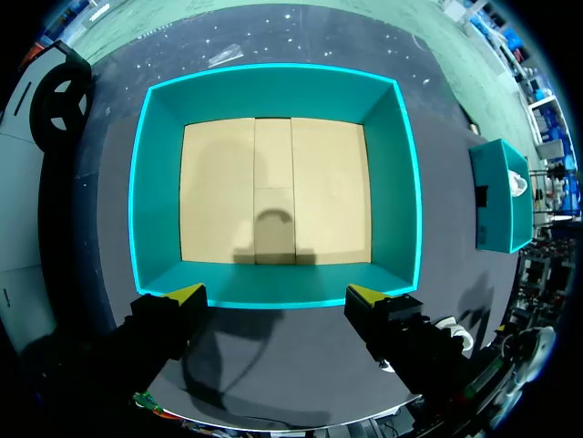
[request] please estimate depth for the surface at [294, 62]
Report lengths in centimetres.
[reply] 32.4 cm
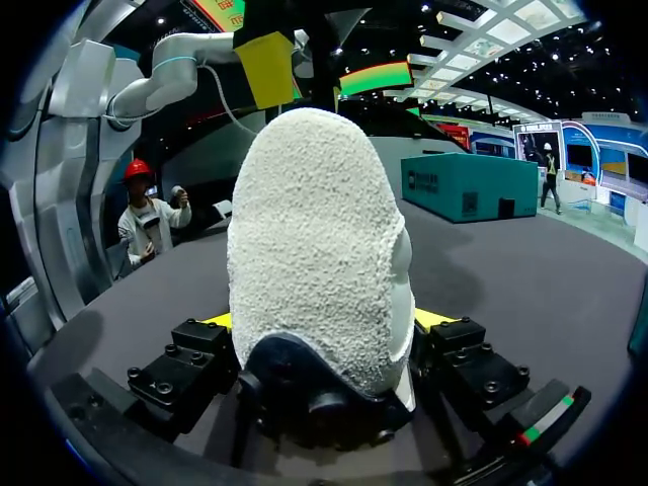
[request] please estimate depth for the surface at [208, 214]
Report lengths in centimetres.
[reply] 259.3 cm
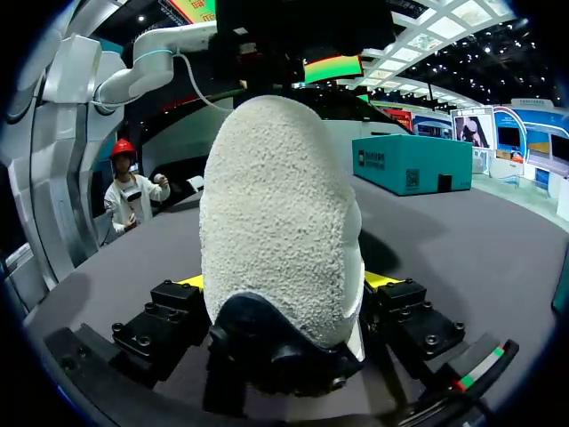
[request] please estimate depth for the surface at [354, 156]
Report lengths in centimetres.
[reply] 67.1 cm
